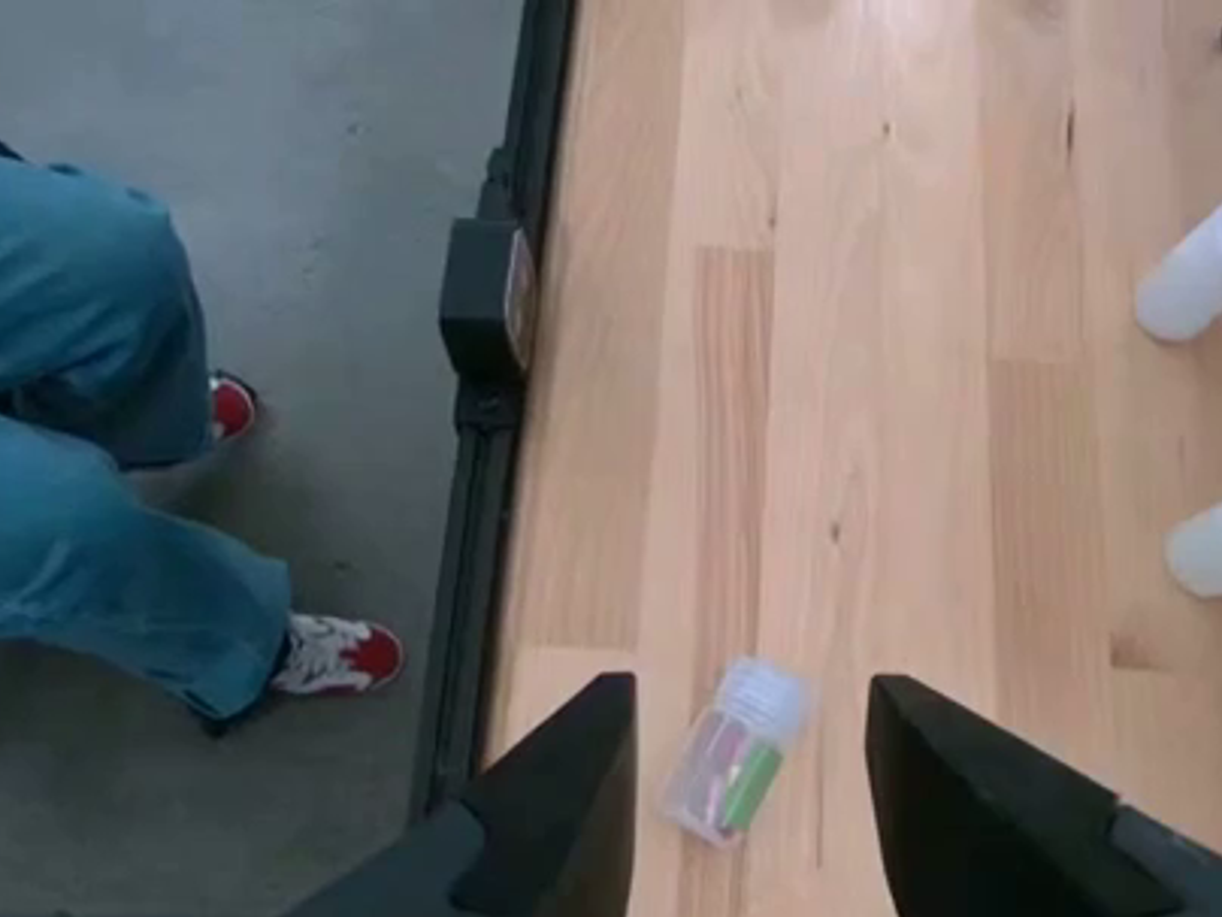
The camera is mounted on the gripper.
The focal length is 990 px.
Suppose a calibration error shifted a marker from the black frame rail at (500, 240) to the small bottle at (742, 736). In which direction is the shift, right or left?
Right.
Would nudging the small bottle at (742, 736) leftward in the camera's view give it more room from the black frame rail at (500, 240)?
No.
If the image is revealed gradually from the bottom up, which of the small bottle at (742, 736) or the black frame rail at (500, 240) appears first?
The small bottle.
